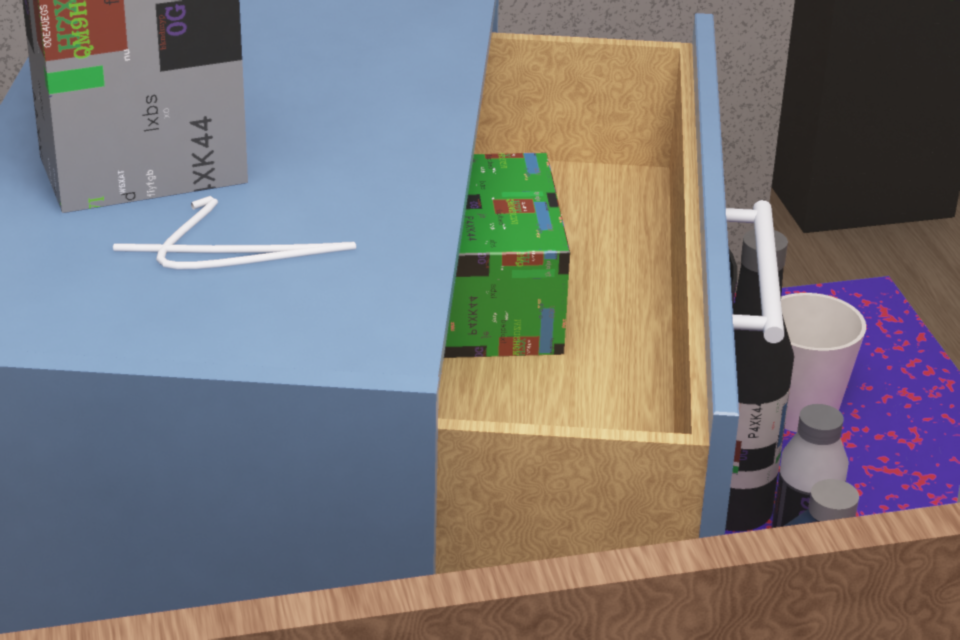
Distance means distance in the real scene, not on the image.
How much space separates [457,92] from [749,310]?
31.0 cm

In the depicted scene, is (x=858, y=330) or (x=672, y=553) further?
(x=858, y=330)

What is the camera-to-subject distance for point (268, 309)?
0.96 meters

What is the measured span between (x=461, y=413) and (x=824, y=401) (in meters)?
0.50

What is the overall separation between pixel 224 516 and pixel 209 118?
21.3 centimetres

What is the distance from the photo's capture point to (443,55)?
3.892 ft

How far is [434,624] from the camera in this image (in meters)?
0.82

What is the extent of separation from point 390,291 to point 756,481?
0.52m

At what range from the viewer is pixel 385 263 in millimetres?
993

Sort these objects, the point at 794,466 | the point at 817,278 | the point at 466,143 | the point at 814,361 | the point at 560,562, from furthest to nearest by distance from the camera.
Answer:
the point at 817,278 → the point at 814,361 → the point at 794,466 → the point at 466,143 → the point at 560,562

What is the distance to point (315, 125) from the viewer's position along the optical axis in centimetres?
111.0

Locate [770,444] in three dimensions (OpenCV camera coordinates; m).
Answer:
(0.206, 0.088, 1.402)

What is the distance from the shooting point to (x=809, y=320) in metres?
1.55

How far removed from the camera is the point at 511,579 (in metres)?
0.83

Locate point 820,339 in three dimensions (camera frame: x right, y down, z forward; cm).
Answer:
(26.8, 1.5, 155.8)

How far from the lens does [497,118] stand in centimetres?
132.1

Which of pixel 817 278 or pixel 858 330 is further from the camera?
pixel 817 278
